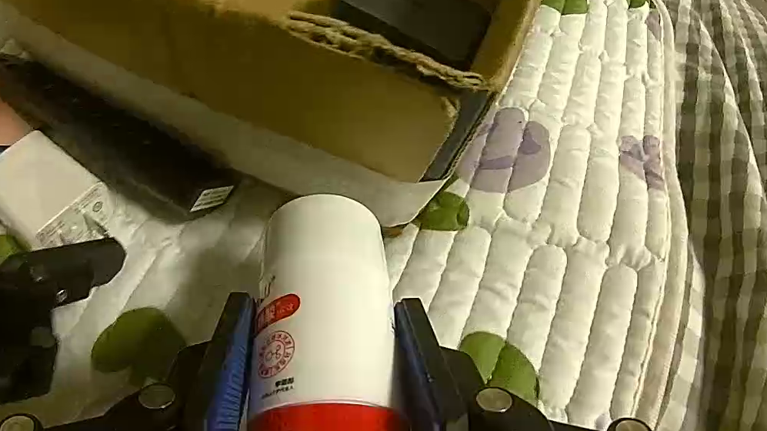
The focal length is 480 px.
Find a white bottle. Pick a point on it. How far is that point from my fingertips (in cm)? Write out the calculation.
Where the fingertips would meet: at (328, 315), depth ≈ 12.9 cm
White bottle: at (326, 346), depth ≈ 9.4 cm
Ahead = object depth - fingertip depth = 9.4 - 12.9 = -3.5 cm
Right of the fingertips ≈ -0.1 cm
Down from the fingertips ≈ -0.3 cm
Distance = √(ahead² + right² + down²) = √((-3.5)² + (-0.1)² + (-0.3)²) = 3.5 cm
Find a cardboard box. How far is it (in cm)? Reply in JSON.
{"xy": [249, 54], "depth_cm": 11.3}
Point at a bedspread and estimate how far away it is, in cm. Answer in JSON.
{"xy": [595, 285], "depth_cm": 15.3}
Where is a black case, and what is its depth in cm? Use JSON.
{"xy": [407, 8], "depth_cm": 19.4}
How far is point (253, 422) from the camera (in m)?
0.089
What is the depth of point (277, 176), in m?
0.170
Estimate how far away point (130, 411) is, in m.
0.072
